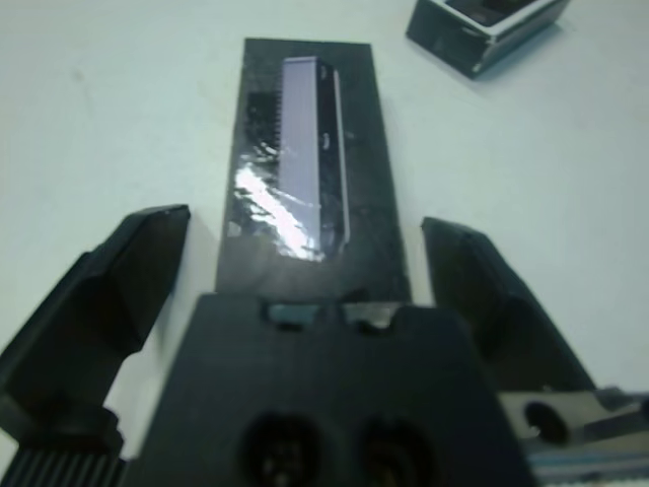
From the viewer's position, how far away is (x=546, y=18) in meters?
0.173

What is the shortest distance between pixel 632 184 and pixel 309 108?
0.159 m

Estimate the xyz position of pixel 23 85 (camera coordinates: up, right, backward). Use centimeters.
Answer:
(8.1, -14.4, -14.5)

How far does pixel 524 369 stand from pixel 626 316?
8.8cm

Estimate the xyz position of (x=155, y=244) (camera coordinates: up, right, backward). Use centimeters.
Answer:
(0.0, -4.7, -9.2)

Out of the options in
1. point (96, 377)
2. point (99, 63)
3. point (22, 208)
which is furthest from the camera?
point (99, 63)

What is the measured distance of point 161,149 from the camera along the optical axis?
0.441 feet

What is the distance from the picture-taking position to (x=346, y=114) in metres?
0.111

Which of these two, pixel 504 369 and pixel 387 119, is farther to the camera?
pixel 387 119

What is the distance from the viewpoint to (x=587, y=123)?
0.154m

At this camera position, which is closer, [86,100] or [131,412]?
[131,412]

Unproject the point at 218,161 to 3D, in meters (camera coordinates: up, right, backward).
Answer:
(0.037, -0.041, -0.134)

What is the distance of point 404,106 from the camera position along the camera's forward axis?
0.495 ft

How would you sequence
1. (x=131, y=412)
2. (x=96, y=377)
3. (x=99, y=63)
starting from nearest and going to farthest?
(x=96, y=377), (x=131, y=412), (x=99, y=63)

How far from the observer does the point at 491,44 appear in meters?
0.144

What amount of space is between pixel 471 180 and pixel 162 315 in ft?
0.453

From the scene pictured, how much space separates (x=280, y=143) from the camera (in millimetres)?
104

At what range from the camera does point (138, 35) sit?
0.538ft

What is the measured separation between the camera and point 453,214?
4.99 inches

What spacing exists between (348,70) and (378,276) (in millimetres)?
87

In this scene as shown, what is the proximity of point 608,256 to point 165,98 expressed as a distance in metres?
0.212

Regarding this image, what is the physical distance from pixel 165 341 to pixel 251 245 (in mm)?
47

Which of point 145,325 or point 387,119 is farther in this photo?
point 387,119
